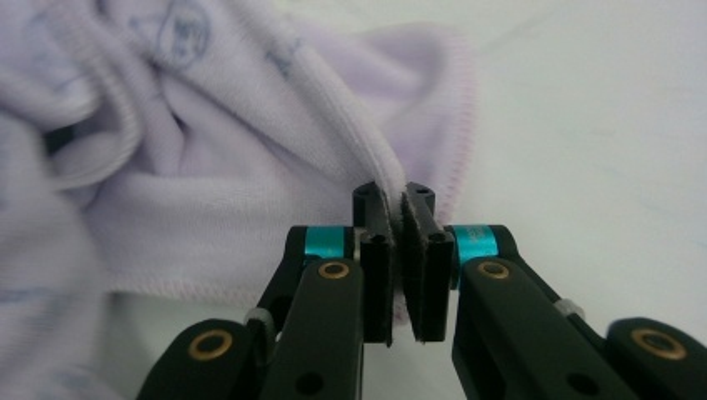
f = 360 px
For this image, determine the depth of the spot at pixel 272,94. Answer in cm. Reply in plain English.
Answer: From the viewpoint of this photo, the spot at pixel 272,94 is 12.3 cm away.
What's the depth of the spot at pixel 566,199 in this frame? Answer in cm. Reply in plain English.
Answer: The camera is separated from the spot at pixel 566,199 by 13.2 cm.
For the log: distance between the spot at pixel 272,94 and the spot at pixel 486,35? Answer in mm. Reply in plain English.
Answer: Measured point to point, the spot at pixel 272,94 and the spot at pixel 486,35 are 104 mm apart.
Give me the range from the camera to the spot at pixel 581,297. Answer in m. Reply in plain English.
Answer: From where the picture was taken, the spot at pixel 581,297 is about 0.118 m away.
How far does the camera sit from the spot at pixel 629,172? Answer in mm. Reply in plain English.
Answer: Seen from the camera, the spot at pixel 629,172 lies at a depth of 137 mm.
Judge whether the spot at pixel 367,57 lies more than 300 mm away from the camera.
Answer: nope
